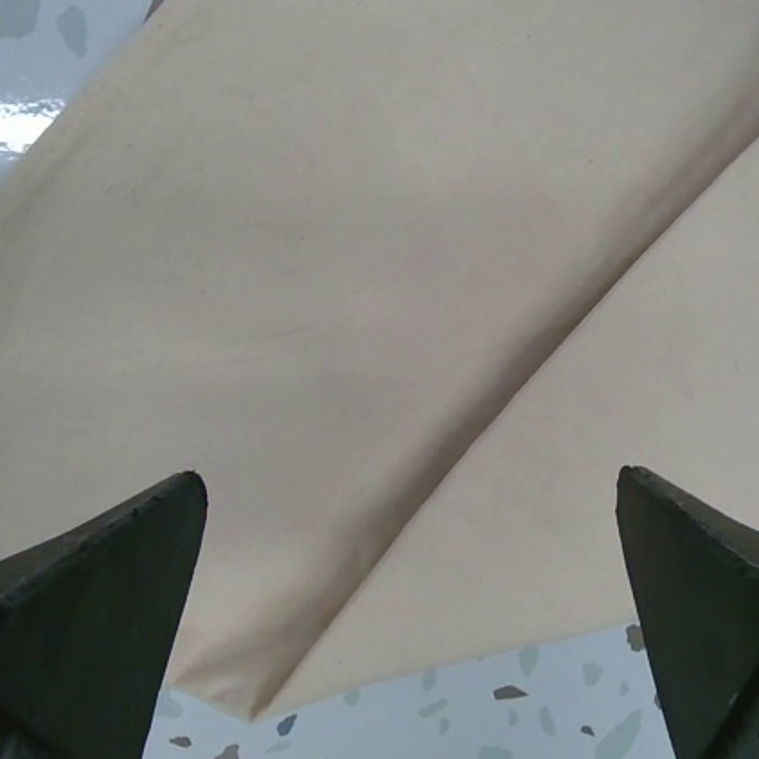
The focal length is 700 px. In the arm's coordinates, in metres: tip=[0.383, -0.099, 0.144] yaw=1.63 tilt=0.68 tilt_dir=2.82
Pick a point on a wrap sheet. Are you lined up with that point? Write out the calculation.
Wrap sheet: at (285, 259)
Going straight down, the gripper lands at: (325, 357)
Error right in the image ≈ -0.014 m
Error up in the image ≈ 0.037 m
Image right, in the arm's axes = (cos(yaw), sin(yaw)) = (cos(1.63), sin(1.63)) = (-0.059, 0.998)
Image up, in the arm's axes = (-sin(yaw), cos(yaw)) = (-0.998, -0.059)
Move = error right × image right + error up × image up = -0.014 × (-0.059, 0.998) + 0.037 × (-0.998, -0.059) = (-0.036, -0.016) m
Goal = tip + move = (0.383, -0.099) + (-0.036, -0.016) = (0.347, -0.115) m
Distance to move = √((-0.036)² + (-0.016)²) = 0.039 m
Lined up (within 0.02 m)? 0.039 ≥ 0.02, so no
